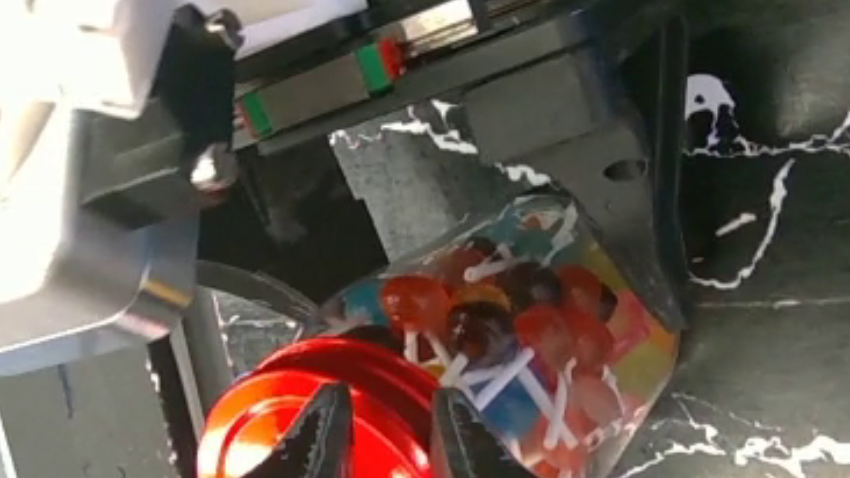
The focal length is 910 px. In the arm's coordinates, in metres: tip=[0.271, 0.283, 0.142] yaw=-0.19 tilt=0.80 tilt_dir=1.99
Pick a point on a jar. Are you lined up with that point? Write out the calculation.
Jar: pixel (514, 314)
Going straight down, the gripper lands at: (423, 386)
Offset right in the picture: about -0.002 m
Offset up in the picture: about 0.002 m
Picture right, in the arm's axes = (cos(yaw), sin(yaw)) = (cos(-0.19), sin(-0.19)) = (0.982, -0.189)
Picture up, in the arm's axes = (-sin(yaw), cos(yaw)) = (0.189, 0.982)
Move = offset right * picture right + offset up * picture up = -0.002 * (0.982, -0.189) + 0.002 * (0.189, 0.982) = (-0.002, 0.002) m
Goal = tip + move = (0.271, 0.283) + (-0.002, 0.002) = (0.269, 0.285) m
Length of the move = sqrt((-0.002)^2 + 0.002^2) = 0.003 m
Lined up (within 0.02 m)? 0.003 < 0.02, so yes
